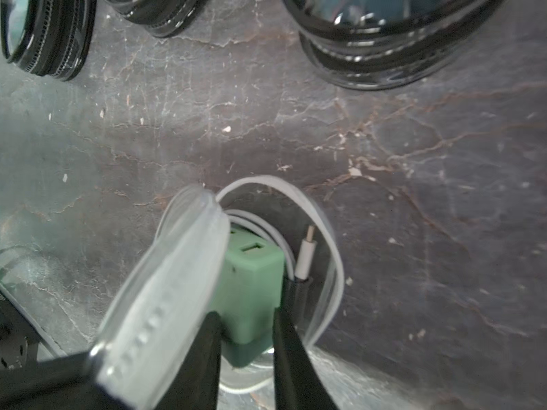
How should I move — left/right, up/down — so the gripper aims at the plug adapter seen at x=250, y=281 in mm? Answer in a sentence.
That's 2mm to the right and 22mm up.

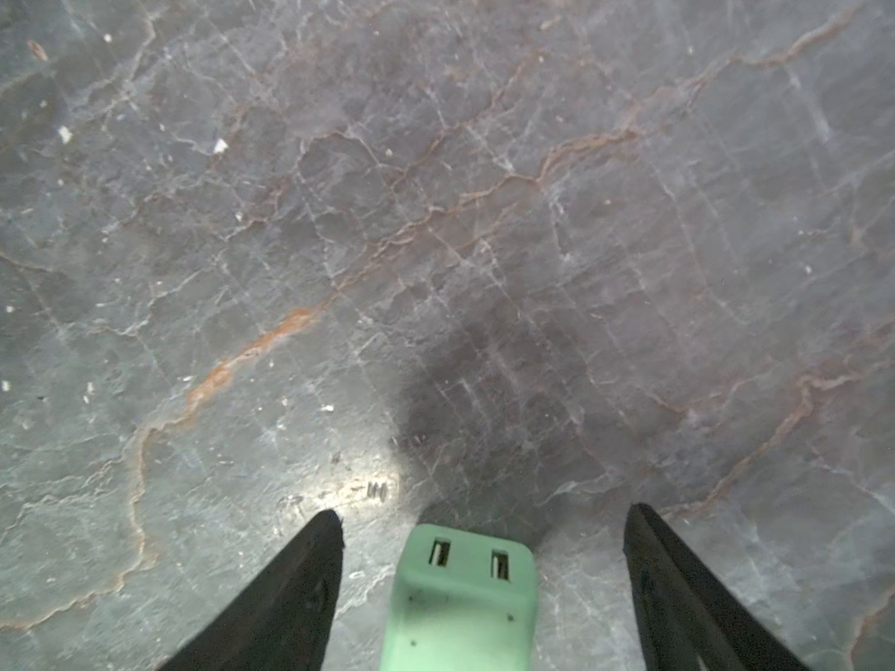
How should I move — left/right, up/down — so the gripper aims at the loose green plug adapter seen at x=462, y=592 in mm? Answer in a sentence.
That's 5mm to the left and 18mm down.

